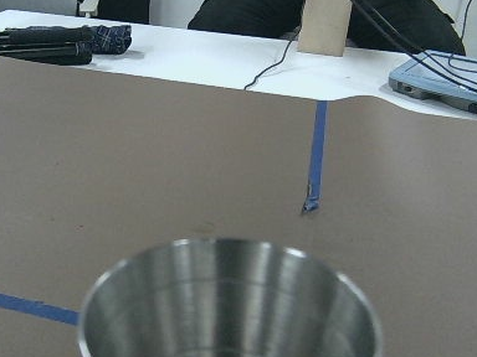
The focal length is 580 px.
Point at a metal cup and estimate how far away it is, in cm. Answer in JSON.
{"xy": [236, 346], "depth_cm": 23.1}
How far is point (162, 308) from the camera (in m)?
0.230
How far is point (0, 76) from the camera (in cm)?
65.0
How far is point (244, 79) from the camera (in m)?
1.018
